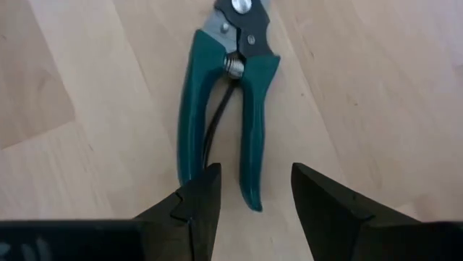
- what in-plane offset gets the end effector aligned with the pruning shears located at [228, 94] in the wrist cam view
A) 0.5 inches left and 1.0 inches down
B) 0.5 inches left and 1.0 inches up
- B
- From the fingertips, how far forward (along the gripper axis) is the pruning shears located at [228, 94]?
A) 1.3 inches
B) 2.0 inches
- B
